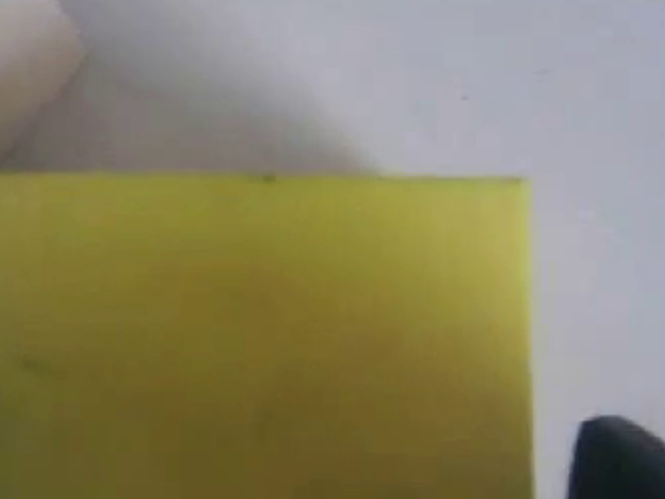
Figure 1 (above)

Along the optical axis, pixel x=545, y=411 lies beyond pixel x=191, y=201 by 6.6 cm.
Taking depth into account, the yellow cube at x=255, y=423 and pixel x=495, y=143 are 8.7 cm apart.
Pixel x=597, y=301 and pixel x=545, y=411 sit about 2.1 cm from each other.
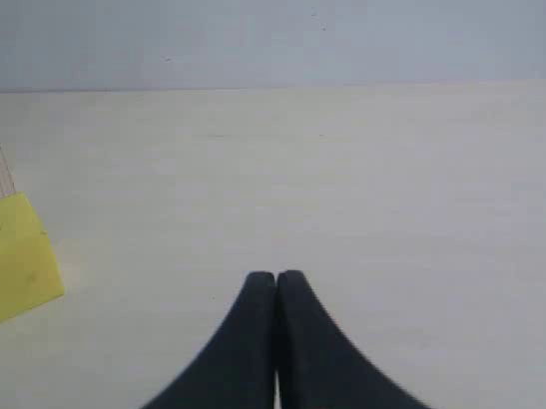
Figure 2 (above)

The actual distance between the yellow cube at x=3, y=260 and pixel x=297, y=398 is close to 31.6 cm.
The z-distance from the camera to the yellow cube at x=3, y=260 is 33.0 cm.
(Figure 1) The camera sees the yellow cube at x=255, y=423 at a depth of 10.6 cm.
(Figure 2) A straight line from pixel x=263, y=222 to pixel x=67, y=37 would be 41.1 cm long.
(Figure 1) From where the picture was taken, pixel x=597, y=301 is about 17.6 cm away.
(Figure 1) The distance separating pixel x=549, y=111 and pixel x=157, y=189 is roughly 9.1 cm.
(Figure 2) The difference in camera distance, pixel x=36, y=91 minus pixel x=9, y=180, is 22.1 cm.
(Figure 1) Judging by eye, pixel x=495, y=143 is 17.6 cm from the camera.
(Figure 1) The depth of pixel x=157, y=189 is 10.8 cm.
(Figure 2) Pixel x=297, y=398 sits 7.2 cm from the camera.
